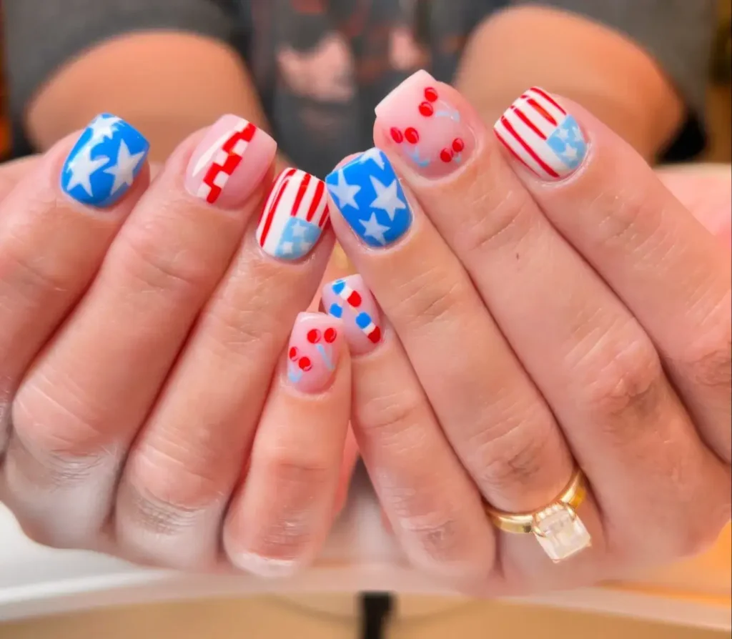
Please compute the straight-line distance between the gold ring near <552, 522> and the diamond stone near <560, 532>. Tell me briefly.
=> Somewhere around 0.2 centimetres.
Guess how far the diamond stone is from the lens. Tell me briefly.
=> 16.9 centimetres or so.
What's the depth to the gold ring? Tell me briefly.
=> Around 16.9 centimetres.
